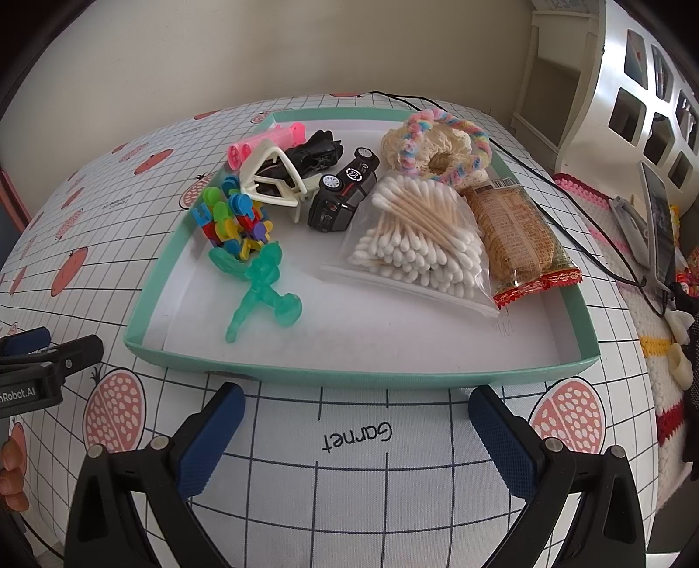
From the viewpoint of this photo, pixel 513,192 is 13.9 cm away.
The distance from the camera to pixel 398,88 comes out to 40.3 cm.
From the viewpoint of this photo, pixel 271,151 is 13.2 cm away.
